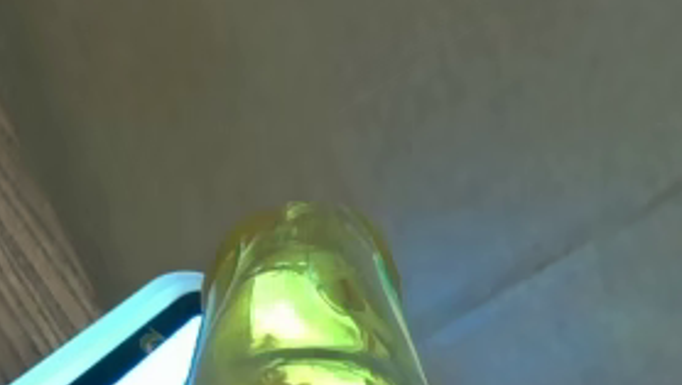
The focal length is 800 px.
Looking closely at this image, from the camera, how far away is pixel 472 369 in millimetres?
228

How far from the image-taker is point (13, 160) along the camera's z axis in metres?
0.30

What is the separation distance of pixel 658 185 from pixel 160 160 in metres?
0.17

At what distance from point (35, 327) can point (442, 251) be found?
0.14 meters

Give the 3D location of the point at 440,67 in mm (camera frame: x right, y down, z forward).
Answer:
(28, -35, 230)

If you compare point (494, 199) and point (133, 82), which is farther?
point (133, 82)

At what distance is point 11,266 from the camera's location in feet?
0.89

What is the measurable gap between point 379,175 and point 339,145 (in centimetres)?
1.7

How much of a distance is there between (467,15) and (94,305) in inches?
6.69

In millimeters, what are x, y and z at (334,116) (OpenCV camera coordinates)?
(-2, -23, 249)

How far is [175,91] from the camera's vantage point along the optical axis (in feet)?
0.93

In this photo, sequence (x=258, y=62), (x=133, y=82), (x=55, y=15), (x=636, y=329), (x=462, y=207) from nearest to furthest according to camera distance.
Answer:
1. (x=636, y=329)
2. (x=462, y=207)
3. (x=258, y=62)
4. (x=133, y=82)
5. (x=55, y=15)

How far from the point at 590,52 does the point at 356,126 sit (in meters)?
0.07

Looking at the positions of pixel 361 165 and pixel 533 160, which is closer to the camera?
pixel 533 160

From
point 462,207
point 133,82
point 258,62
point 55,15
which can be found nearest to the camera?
point 462,207

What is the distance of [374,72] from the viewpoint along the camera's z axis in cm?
24.2

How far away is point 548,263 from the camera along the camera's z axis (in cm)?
21.6

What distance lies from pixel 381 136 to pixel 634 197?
0.07m

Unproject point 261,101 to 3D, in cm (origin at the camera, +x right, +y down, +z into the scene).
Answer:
(-2.6, -2.9, 26.4)

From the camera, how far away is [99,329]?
0.582 feet

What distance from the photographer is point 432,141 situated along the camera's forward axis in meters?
0.23

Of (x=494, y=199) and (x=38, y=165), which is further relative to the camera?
(x=38, y=165)

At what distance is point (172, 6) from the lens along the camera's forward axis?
28.2 cm
